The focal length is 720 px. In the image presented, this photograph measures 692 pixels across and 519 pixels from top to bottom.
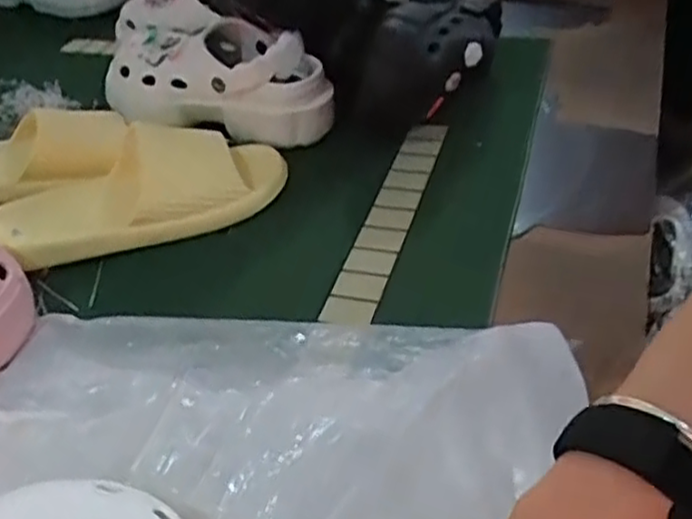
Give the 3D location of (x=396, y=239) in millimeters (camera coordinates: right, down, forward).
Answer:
(44, -18, 621)

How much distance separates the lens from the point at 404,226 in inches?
25.20

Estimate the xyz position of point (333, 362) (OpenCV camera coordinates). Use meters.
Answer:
(-0.009, 0.070, 0.492)

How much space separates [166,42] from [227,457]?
1.717ft

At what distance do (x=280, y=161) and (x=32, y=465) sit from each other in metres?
0.37

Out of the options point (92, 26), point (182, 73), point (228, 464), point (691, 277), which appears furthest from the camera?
point (92, 26)

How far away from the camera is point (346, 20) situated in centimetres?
69.8

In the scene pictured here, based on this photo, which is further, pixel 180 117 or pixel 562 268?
pixel 180 117

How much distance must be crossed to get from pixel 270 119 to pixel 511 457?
44.5 cm

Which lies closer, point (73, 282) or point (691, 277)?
point (73, 282)

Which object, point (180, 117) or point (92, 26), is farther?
point (92, 26)

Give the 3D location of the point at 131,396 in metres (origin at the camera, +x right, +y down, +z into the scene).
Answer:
(-0.138, 0.089, 0.466)

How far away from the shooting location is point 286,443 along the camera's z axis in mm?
414

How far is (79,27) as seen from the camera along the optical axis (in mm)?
1071

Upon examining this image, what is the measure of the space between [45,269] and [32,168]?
126 millimetres

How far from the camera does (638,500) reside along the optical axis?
26.1 cm

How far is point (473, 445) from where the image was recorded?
1.285 feet

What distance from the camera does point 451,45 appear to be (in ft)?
2.35

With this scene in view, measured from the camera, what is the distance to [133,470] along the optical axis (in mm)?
420

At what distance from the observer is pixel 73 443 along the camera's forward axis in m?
0.42

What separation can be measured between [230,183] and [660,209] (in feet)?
1.88

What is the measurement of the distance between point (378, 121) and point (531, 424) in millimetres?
453

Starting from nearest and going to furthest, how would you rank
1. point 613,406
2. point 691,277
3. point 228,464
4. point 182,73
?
point 613,406, point 228,464, point 182,73, point 691,277
